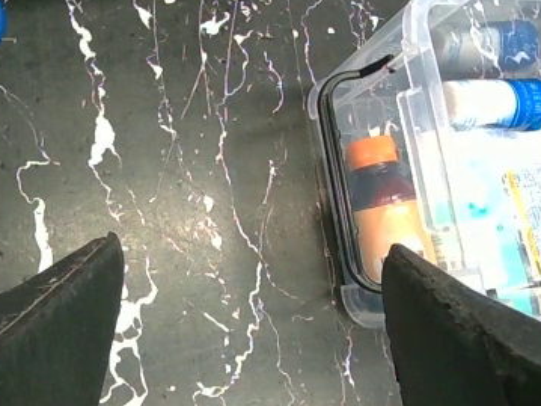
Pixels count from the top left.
At what distance from the camera does point column 207, row 95 appear (centimetres)? No need to be exact. Digits only. -> 35
Is point column 422, row 156 in excess of 50 cm from the lens? -> no
In this picture, how far from the camera is point column 501, row 171 (centimetres)? No need to be exact. Digits only. -> 39
What's the spatial distance between point column 234, row 112 and point column 27, row 91 (centimetres)? No need to be exact. Digits only. -> 12
